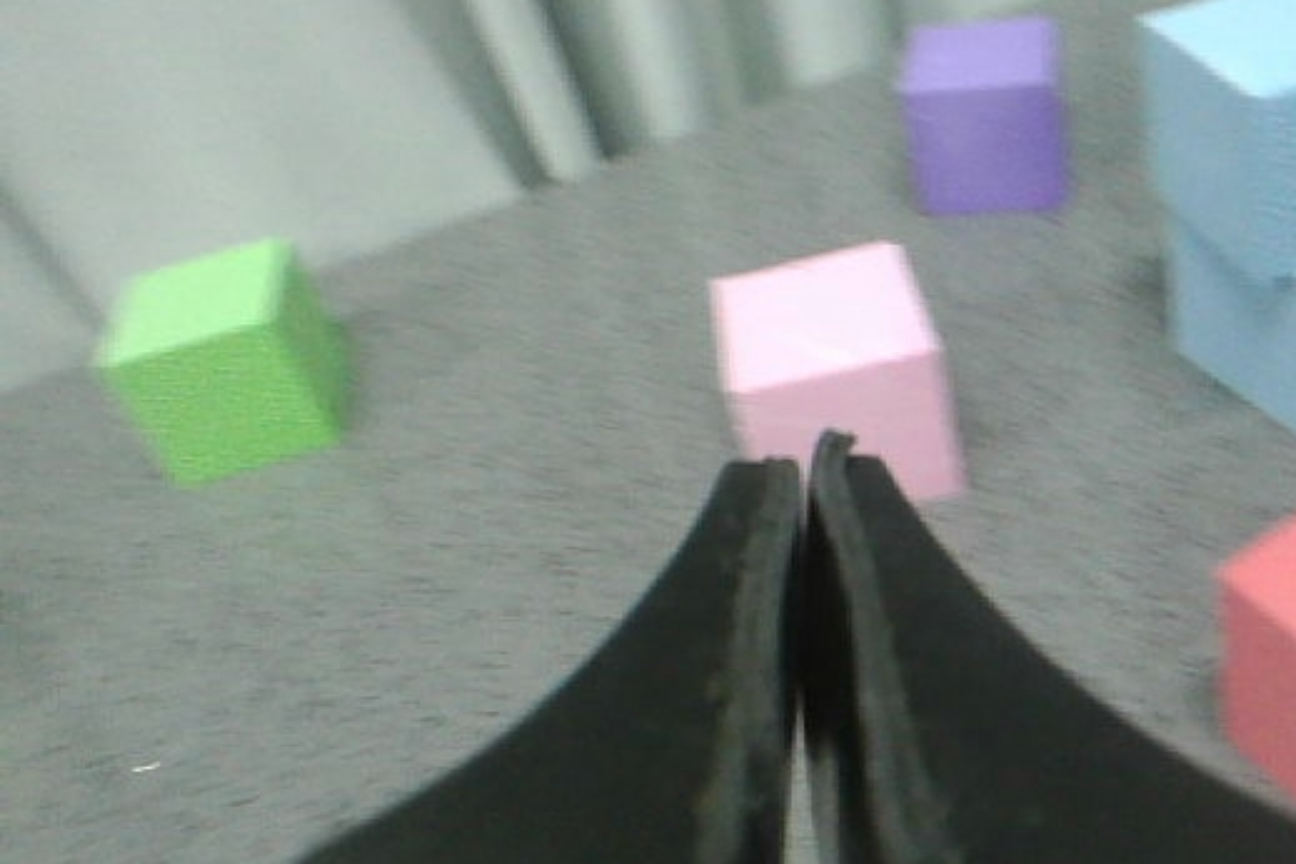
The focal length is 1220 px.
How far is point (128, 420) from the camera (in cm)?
51.3
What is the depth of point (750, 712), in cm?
7.6
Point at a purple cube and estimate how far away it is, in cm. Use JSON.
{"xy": [980, 83], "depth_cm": 48.3}
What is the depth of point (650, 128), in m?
0.649
